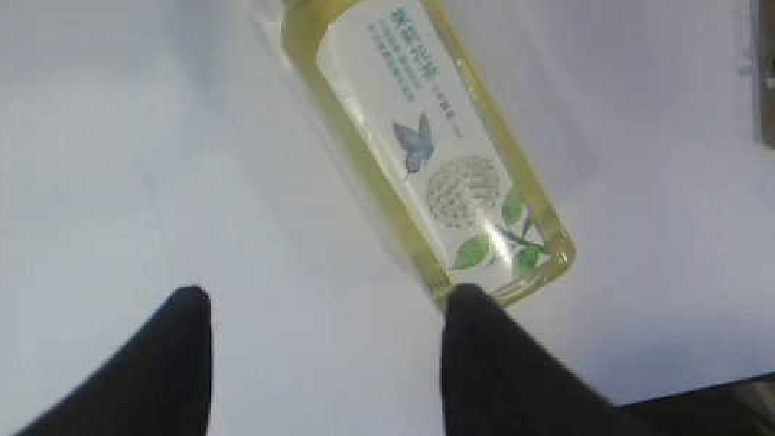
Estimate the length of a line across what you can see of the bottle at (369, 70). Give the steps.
Actual size ≈ 5.6 cm
Endpoints: (317, 101), (449, 24)
Size in the image = sqrt((449 - 317)^2 + (101 - 24)^2) = 153 px
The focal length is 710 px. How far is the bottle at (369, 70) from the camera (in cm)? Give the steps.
Distance = focal length * actual size / size in the image = 710 * 5.6 / 153 = 26.0 cm
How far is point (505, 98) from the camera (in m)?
0.319
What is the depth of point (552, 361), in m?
0.094
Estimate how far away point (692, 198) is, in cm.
32.9
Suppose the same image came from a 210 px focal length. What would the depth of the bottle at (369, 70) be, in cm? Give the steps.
Distance = focal length * actual size / size in the image = 210 * 5.6 / 153 = 7.7 cm
